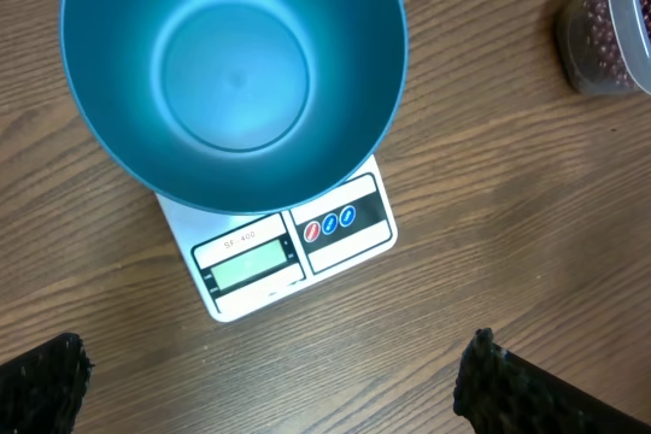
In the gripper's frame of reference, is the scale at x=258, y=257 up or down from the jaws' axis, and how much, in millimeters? down 75
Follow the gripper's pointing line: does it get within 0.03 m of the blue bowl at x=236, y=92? no
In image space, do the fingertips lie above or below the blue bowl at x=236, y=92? below
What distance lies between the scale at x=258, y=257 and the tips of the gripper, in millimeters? 183
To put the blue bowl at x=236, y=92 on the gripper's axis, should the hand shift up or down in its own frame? up
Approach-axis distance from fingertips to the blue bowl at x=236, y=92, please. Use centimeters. 18.9
